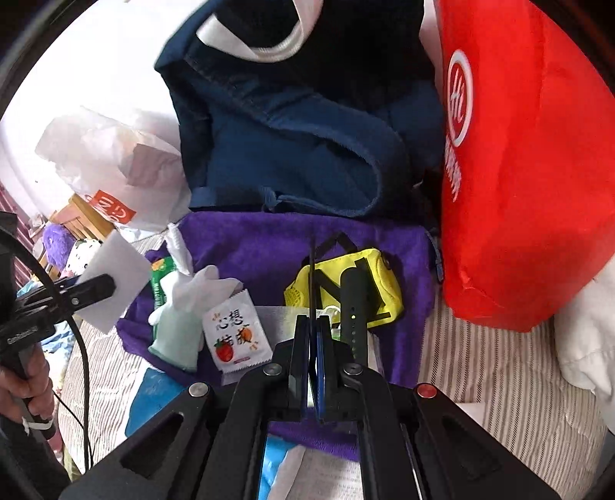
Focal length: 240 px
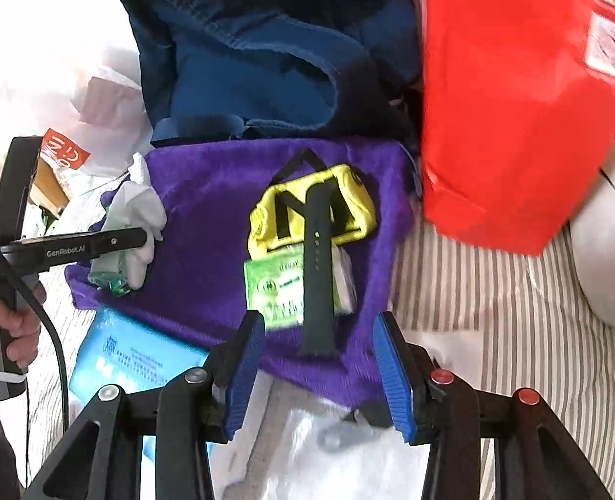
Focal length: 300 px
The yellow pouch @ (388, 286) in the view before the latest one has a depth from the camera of 19.1 centimeters.
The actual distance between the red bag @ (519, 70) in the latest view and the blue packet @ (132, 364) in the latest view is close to 28.0 centimeters.
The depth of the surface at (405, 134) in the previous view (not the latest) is 19.4 centimeters.
